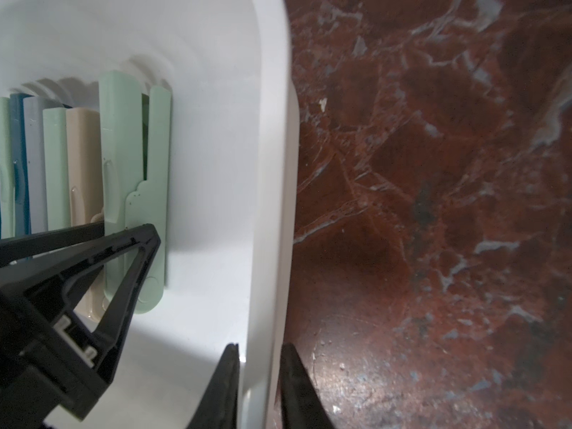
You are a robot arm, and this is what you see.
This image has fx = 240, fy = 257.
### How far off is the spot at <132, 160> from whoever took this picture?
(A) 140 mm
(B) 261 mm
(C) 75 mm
(A) 140 mm

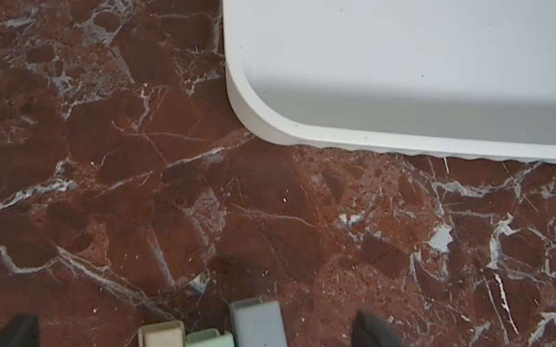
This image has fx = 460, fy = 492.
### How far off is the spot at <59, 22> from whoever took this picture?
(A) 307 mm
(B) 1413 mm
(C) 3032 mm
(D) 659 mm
(A) 307 mm

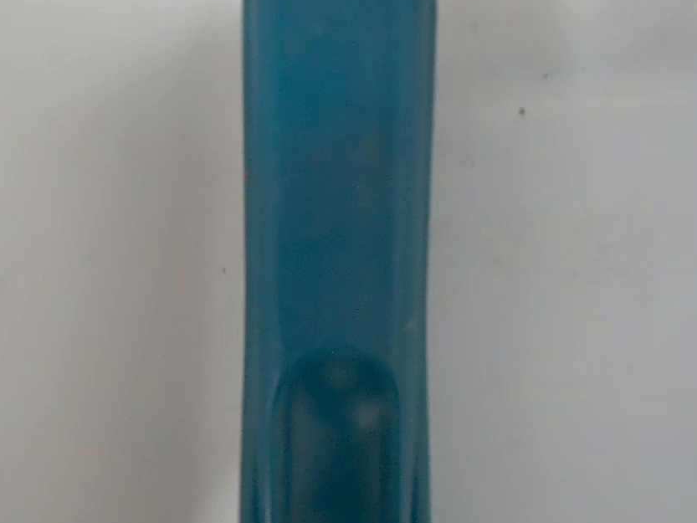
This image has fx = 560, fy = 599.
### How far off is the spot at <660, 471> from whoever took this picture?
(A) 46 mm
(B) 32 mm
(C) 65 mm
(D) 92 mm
(D) 92 mm

